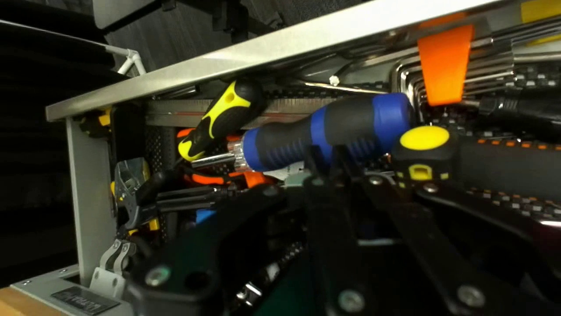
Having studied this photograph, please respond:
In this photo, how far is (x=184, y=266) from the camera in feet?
0.268

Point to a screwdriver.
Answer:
[227,114]

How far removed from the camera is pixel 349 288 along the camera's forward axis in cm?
6.9

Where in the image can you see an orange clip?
(446, 66)

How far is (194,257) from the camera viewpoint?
0.085 metres

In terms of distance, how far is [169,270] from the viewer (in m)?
0.080

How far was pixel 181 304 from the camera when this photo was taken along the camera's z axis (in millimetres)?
73

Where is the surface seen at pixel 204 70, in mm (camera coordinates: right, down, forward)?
(-57, -67, 241)

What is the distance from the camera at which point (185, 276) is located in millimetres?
79

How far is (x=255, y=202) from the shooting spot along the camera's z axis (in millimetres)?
111

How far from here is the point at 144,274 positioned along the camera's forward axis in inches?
3.12

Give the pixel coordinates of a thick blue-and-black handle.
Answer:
(324, 131)

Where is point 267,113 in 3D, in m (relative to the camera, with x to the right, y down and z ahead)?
(-0.012, -0.038, 0.268)
